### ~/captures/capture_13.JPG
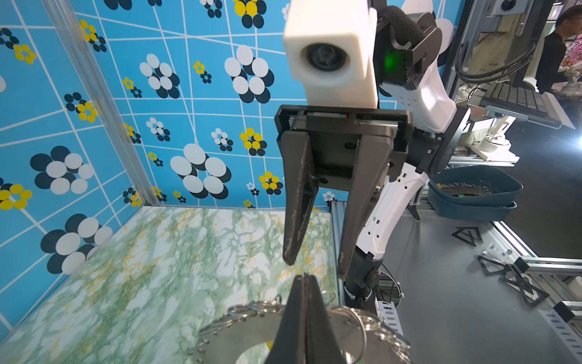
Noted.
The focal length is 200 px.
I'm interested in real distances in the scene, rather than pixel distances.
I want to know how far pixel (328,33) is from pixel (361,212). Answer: 0.093 m
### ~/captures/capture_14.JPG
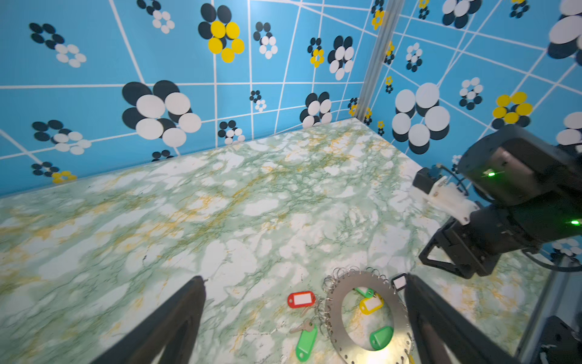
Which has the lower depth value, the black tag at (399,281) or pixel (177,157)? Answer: the black tag at (399,281)
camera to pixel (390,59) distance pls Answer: 0.758 m
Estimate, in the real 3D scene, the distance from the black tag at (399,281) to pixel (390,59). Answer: 0.701 m
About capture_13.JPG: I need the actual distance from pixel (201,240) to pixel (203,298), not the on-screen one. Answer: 0.182 m
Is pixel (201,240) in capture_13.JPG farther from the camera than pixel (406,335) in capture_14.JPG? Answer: yes
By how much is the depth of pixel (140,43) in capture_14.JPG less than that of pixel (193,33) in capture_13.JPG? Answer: 0.120 m
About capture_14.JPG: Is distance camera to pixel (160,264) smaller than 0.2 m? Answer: no
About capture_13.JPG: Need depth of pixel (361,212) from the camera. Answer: 0.128 m
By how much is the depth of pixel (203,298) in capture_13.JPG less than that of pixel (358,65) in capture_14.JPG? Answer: 0.274 m
